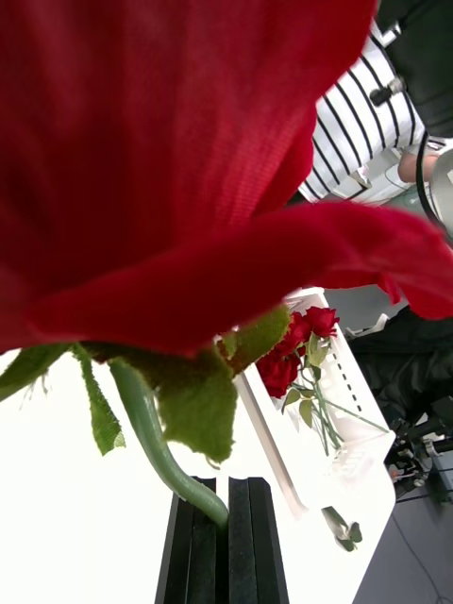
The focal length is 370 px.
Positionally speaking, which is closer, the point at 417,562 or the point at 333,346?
the point at 333,346

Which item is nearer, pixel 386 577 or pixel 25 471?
pixel 25 471

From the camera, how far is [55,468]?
0.396 m

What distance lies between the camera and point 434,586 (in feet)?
7.753

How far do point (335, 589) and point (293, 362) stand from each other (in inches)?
15.32

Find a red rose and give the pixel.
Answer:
(169,160)

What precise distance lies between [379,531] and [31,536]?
74.8 centimetres

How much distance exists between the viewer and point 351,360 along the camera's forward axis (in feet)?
2.690

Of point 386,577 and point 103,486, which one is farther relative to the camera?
point 386,577

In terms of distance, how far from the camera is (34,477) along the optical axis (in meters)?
0.379

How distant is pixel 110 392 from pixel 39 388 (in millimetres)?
92

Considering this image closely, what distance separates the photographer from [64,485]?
1.299ft

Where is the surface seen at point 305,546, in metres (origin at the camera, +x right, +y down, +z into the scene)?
(0.136, 0.414, 0.618)

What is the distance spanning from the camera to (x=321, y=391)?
85.5 cm

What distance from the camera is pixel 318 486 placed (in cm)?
66.5

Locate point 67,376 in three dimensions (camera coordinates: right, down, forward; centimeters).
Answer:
(-19.2, 9.1, 45.2)

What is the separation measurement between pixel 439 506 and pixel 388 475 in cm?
268.0

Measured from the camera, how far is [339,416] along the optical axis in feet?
2.761
